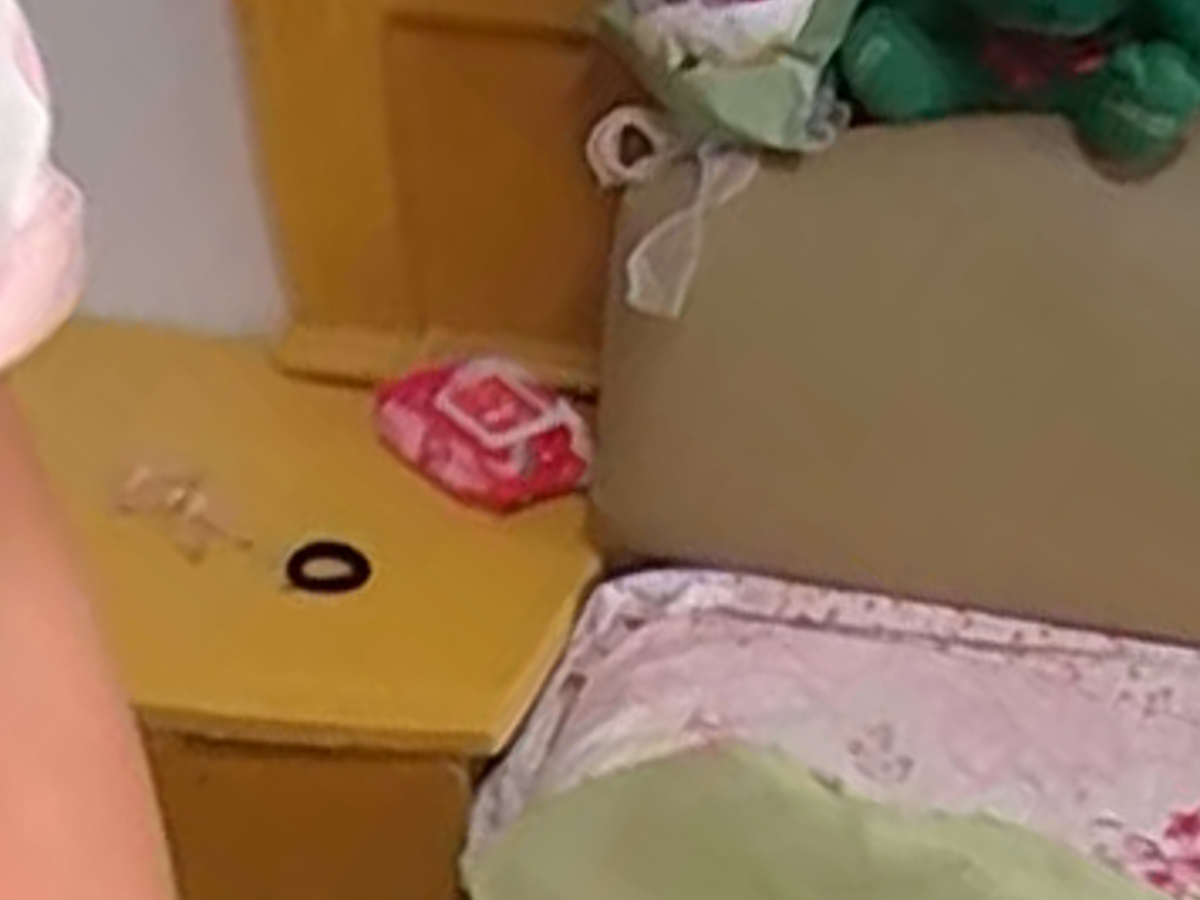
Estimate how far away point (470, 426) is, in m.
1.44
